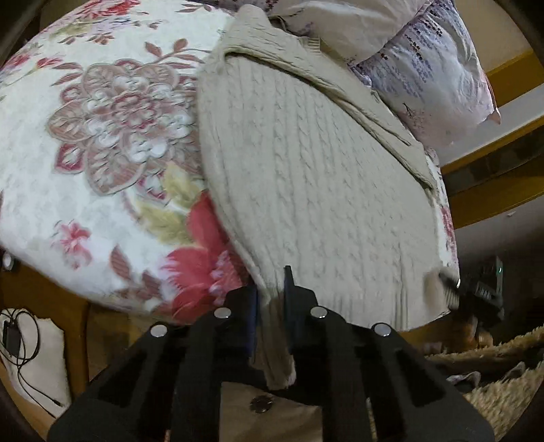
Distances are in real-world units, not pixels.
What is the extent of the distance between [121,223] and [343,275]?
15.4 cm

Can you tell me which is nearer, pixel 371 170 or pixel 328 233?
pixel 328 233

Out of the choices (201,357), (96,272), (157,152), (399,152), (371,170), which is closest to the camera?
(201,357)

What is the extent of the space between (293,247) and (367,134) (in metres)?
0.197

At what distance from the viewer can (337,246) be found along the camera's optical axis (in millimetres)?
150

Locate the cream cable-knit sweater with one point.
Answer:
(306,177)

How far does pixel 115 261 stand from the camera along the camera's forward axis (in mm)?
90

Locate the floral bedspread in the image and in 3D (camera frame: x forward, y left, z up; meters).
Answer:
(102, 136), at (0.097, 0.113, 0.058)

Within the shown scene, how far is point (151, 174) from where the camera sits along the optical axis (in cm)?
11.2

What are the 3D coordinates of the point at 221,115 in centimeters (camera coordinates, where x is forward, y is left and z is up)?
(12.8, 3.4, 7.5)

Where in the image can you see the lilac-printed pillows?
(425, 68)

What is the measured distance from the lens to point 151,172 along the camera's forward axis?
11.2 centimetres

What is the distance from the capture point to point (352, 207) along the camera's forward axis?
0.562 feet

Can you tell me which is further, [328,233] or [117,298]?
[328,233]

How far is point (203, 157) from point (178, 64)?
0.375ft

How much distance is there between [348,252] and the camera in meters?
0.155

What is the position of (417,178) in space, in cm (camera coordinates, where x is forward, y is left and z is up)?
(30.0, -26.0, 8.0)

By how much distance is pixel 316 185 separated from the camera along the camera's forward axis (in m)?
0.155

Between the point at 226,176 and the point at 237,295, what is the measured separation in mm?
68

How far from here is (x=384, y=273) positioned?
17.4 centimetres
